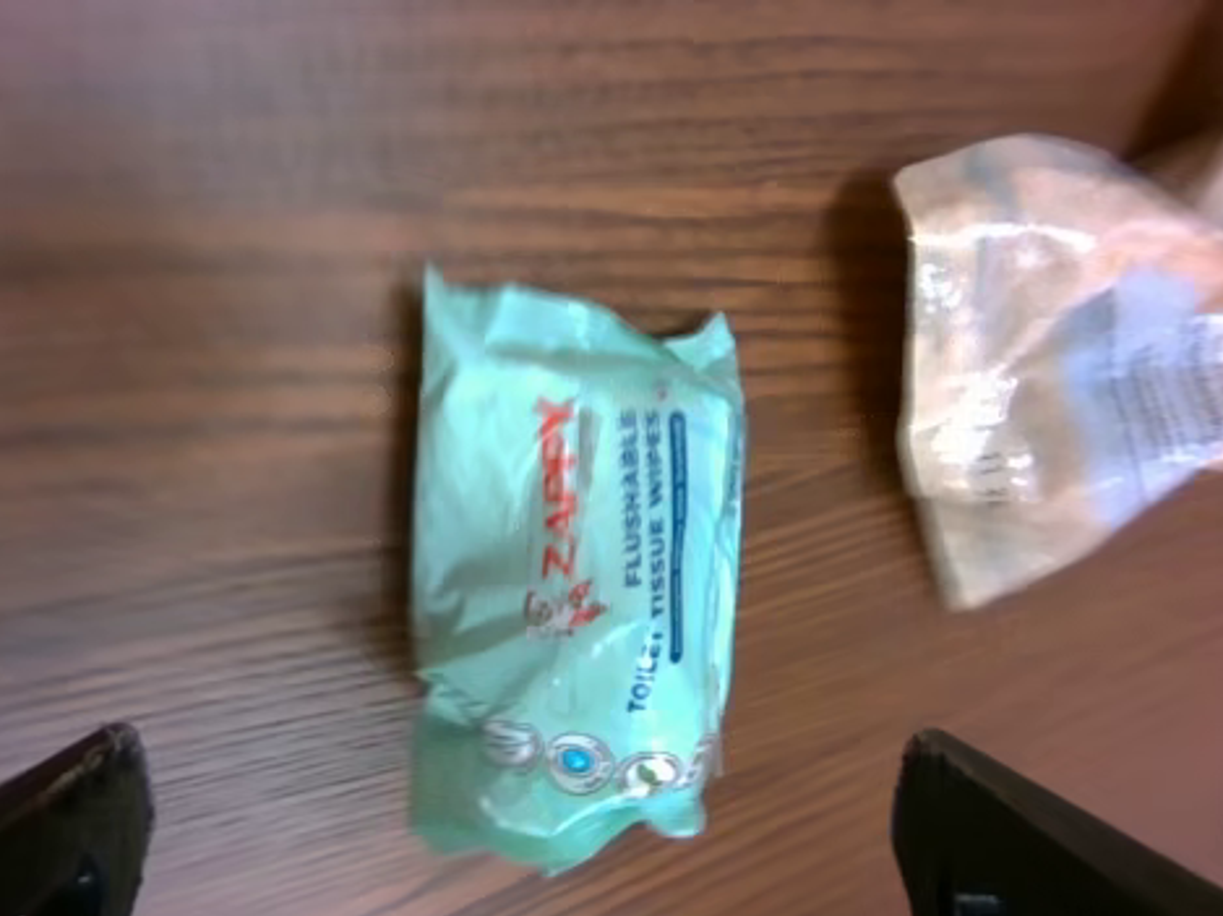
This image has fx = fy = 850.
Which one is less deep in the scene, the green packet seen at (x=574, y=549) or the cream plastic packet seen at (x=1138, y=324)? The green packet is closer.
the green packet seen at (x=574, y=549) broader than 2.7 cm yes
What size is the green packet seen at (x=574, y=549) along its longest edge? close to 11.5 cm
